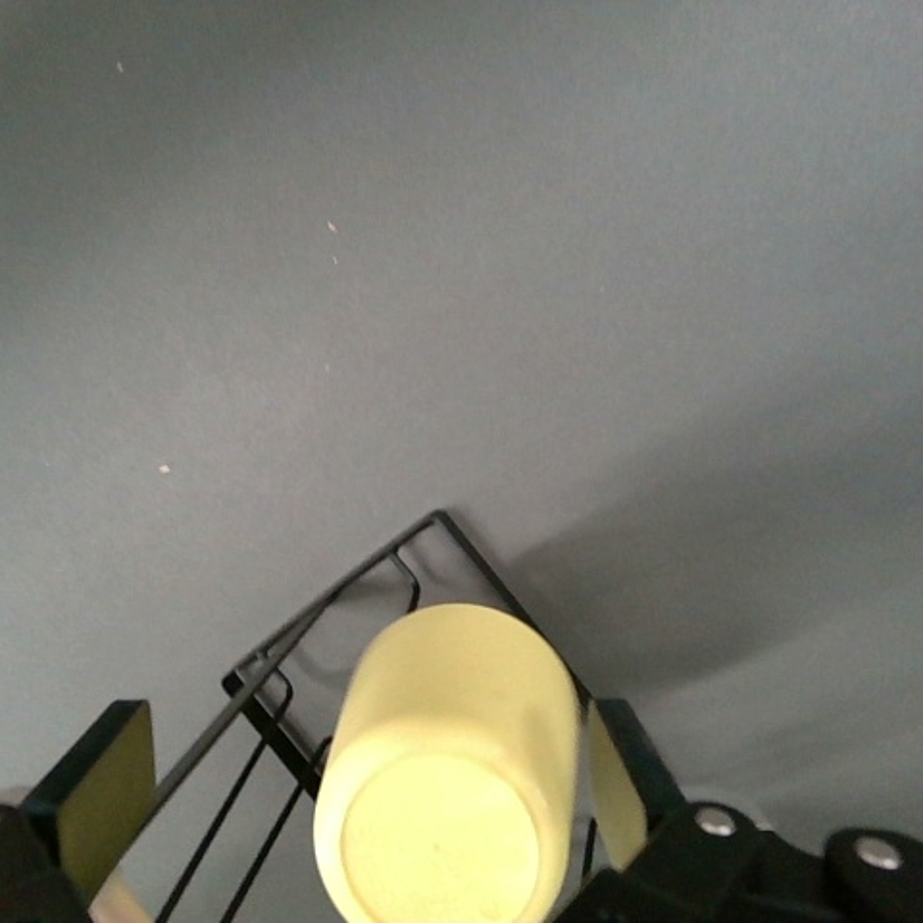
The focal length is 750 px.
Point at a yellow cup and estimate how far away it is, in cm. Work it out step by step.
Pixel: (445, 806)
Edge pixels: (329, 763), (575, 763)
Apparent span = 575 − 329 = 246 px
True span ≈ 5.5 cm
Distance from the camera = focal length × true span ÷ apparent span = 750 × 5.5 ÷ 246 = 16.8 cm
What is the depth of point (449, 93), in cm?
27.4
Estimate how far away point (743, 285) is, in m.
0.27
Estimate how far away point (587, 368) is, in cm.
28.3
